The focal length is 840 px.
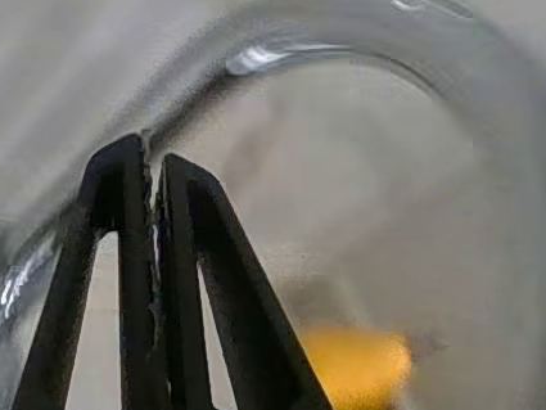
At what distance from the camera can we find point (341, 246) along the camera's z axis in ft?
2.41

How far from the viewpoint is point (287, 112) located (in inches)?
21.35

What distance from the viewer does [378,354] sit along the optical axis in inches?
25.78

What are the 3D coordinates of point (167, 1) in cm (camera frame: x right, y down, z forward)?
(-4.9, -9.4, 38.9)

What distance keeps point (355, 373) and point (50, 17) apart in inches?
15.25

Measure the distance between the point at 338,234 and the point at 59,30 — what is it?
39.8 cm

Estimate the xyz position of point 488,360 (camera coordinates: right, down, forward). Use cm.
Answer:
(15.3, 11.5, 67.5)

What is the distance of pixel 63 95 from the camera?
0.41m

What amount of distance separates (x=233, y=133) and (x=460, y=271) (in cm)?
25.6

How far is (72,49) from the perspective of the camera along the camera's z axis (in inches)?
15.09

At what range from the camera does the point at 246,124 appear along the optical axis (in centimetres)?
52.6

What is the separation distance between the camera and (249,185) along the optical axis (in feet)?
1.93

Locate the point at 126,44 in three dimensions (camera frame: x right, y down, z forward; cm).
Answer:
(-7.0, -7.8, 40.0)

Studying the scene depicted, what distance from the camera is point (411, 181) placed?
2.297ft

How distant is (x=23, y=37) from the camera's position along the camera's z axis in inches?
14.27
